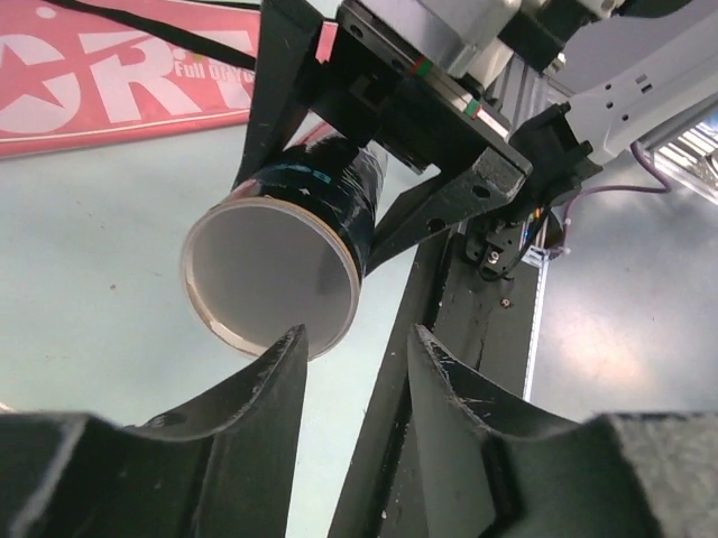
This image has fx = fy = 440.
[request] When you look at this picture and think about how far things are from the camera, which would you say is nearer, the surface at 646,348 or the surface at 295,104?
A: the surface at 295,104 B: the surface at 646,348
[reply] A
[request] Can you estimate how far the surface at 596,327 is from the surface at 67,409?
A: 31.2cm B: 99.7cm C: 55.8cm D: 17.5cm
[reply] C
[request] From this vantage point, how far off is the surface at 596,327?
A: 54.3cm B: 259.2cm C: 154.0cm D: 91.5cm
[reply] A
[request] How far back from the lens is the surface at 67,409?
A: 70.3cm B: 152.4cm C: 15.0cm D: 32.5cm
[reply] D
